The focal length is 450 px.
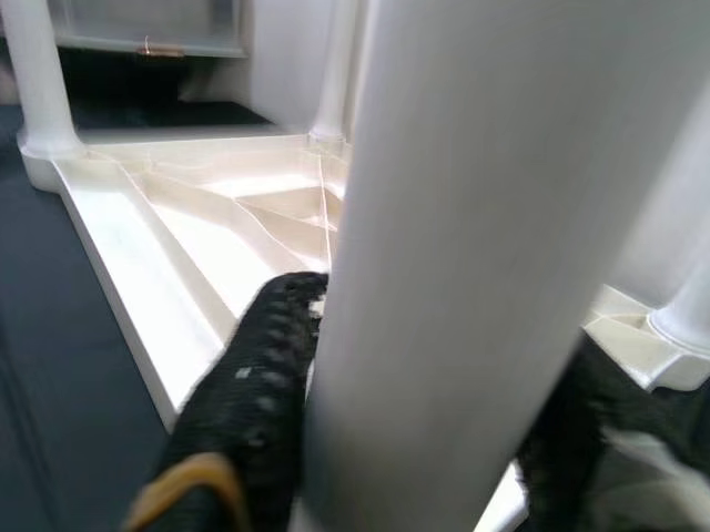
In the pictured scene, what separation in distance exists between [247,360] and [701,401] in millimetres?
341

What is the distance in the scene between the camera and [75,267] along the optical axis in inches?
11.67

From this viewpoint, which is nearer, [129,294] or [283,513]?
[283,513]

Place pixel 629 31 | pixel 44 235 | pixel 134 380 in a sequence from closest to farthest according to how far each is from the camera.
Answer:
pixel 629 31 → pixel 134 380 → pixel 44 235

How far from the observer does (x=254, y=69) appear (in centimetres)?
73.2

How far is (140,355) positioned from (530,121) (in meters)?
0.235

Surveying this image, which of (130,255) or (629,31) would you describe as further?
(130,255)

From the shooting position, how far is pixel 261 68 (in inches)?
28.28

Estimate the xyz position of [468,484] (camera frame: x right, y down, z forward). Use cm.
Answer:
(1.6, 3.1, 6.2)

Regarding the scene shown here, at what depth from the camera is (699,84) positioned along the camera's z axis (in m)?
0.052

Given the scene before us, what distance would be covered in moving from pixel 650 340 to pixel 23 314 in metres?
0.408

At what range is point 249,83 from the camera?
75.6cm

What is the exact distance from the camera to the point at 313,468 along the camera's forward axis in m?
0.066

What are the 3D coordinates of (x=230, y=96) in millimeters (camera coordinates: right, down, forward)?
(-221, -294, 805)

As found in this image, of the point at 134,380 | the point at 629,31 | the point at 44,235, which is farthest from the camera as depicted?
the point at 44,235

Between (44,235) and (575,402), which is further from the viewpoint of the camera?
(44,235)

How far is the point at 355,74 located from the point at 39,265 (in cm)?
42.3

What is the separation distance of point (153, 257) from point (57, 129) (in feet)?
0.580

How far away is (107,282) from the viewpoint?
0.908 ft

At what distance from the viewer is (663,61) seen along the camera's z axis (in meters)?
0.050

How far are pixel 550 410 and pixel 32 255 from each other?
0.340 metres

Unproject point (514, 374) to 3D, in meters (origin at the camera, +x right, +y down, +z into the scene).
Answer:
(0.020, 0.014, 0.055)

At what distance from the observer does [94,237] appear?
11.92 inches
